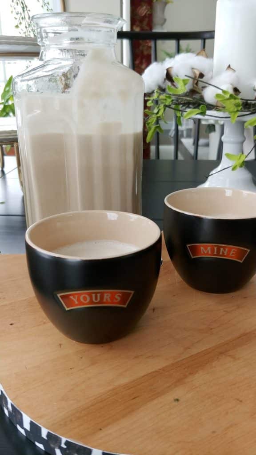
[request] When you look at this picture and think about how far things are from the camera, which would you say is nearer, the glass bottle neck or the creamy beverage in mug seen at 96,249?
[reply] the creamy beverage in mug
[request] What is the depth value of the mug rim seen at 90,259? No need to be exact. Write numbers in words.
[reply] four hundred thirty-eight millimetres
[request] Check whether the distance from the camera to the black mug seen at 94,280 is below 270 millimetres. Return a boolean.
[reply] false
